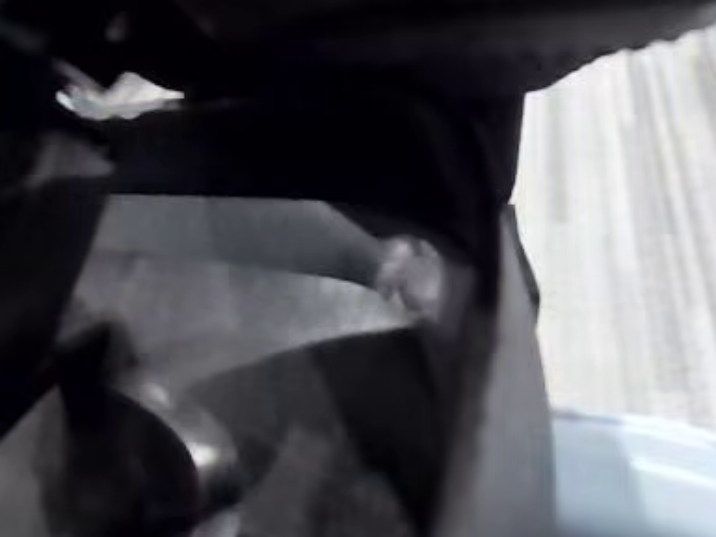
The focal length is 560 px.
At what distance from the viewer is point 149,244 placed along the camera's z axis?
0.101 metres

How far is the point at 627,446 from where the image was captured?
0.409 feet

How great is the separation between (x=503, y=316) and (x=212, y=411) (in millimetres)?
57

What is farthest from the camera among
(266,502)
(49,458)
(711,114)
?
(711,114)

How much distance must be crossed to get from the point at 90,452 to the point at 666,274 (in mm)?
799

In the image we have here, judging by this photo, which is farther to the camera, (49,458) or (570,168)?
(570,168)

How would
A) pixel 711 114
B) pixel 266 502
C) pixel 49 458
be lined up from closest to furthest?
1. pixel 49 458
2. pixel 266 502
3. pixel 711 114

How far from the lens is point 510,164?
0.089 m

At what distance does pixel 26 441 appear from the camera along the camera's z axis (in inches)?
3.95

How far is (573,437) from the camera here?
0.127 meters

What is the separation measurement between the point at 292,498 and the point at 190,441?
0.035m

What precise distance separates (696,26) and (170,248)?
0.086m

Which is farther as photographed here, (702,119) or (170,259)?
(702,119)

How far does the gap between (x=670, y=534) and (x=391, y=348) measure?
6.4cm

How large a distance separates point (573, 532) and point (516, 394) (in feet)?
0.197

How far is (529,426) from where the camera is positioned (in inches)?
3.13

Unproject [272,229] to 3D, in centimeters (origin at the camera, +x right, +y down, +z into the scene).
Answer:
(-1.6, -0.7, 10.4)

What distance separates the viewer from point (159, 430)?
0.305 ft

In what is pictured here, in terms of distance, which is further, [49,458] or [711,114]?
[711,114]

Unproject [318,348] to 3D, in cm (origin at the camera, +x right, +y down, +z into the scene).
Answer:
(-0.7, 1.5, 10.6)

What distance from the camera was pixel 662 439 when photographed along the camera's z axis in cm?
12.5

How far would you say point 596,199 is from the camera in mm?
846

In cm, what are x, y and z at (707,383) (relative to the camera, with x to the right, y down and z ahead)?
(38.9, 12.6, 68.7)
